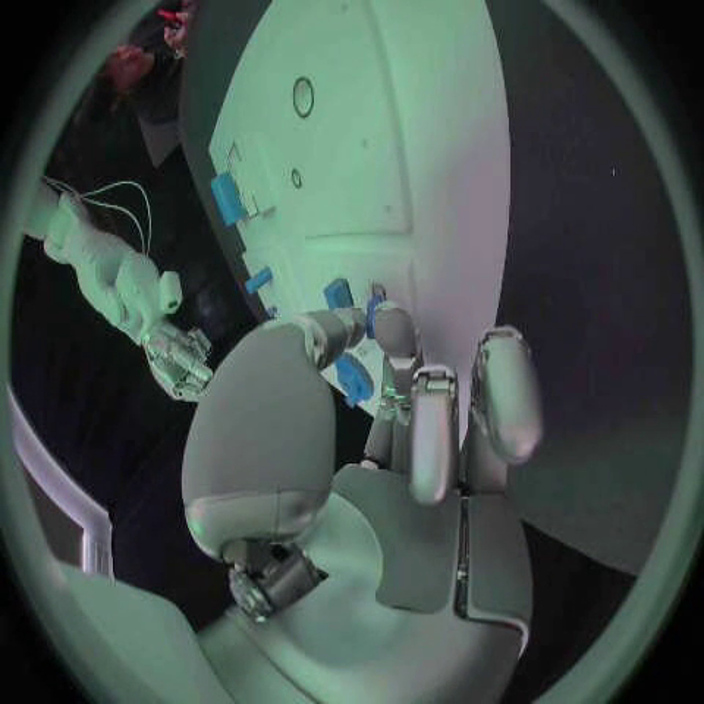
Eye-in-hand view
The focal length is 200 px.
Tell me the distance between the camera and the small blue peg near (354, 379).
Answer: Looks like 225 mm.
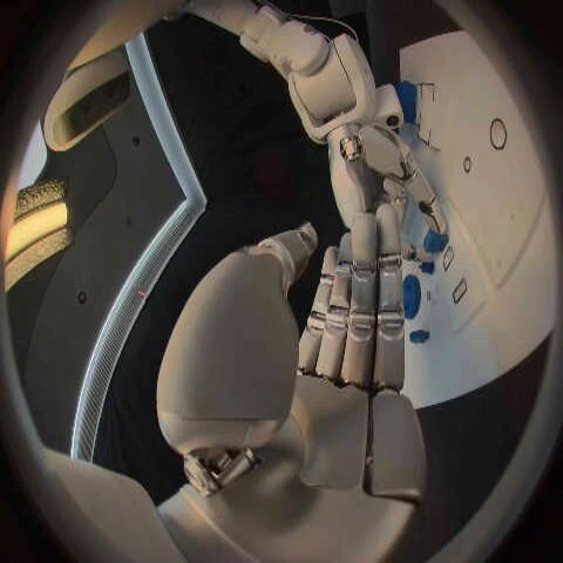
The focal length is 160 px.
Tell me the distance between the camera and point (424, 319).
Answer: Looks like 173 mm.
